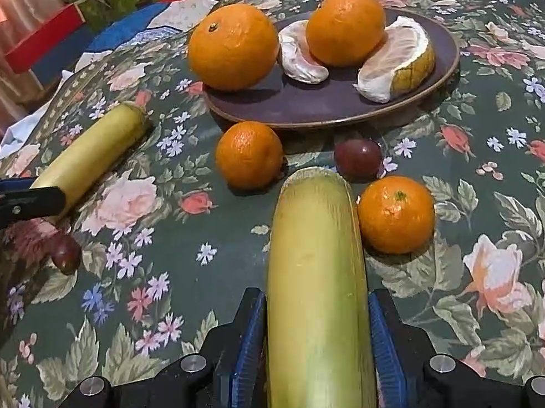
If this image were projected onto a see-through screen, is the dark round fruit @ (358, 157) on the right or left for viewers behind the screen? left
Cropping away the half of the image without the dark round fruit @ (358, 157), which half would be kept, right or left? right
